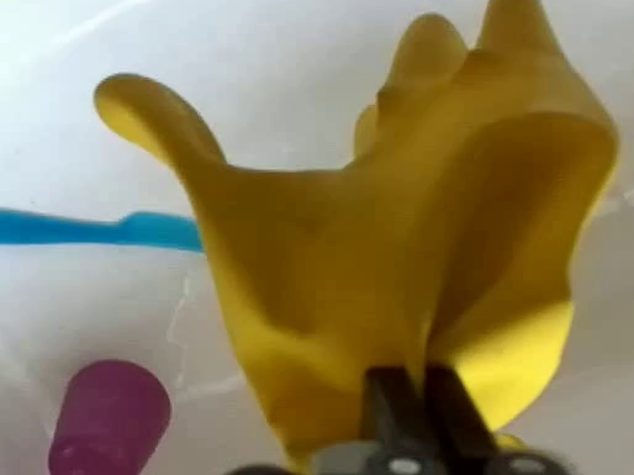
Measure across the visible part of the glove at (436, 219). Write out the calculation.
Actual size ≈ 8.0 cm
Edge pixels: (212, 274), (611, 177)
Size in the image = √((611 − 212)² + (274 − 177)²) = 411 px
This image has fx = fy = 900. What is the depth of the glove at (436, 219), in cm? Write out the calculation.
Distance from the camera = focal length × actual size / size in the image = 900 × 8.0 / 411 = 17.5 cm
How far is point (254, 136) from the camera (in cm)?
56.9
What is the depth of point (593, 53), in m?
0.537
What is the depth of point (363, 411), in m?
0.159
